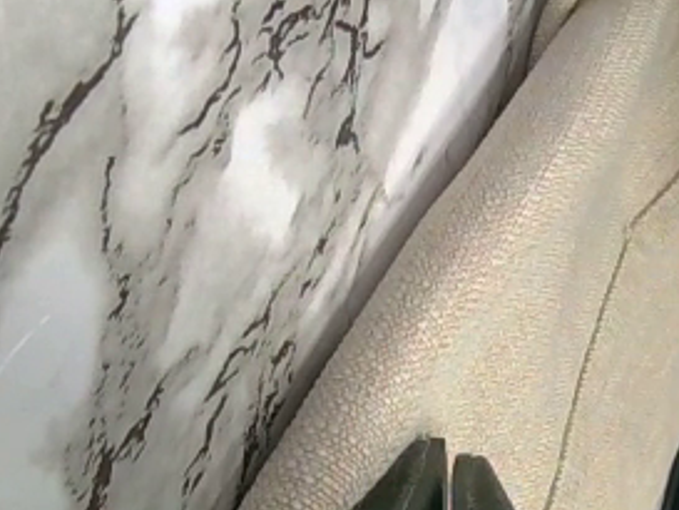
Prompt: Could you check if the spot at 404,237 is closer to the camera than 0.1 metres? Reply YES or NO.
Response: NO

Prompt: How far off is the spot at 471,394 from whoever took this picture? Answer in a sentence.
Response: In this image, the depth of the spot at 471,394 is roughly 0.15 metres.

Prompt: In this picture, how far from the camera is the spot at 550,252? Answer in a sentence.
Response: Relative to the camera, the spot at 550,252 sits at a depth of 0.17 metres.

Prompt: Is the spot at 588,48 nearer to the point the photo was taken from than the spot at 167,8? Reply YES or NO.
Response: NO

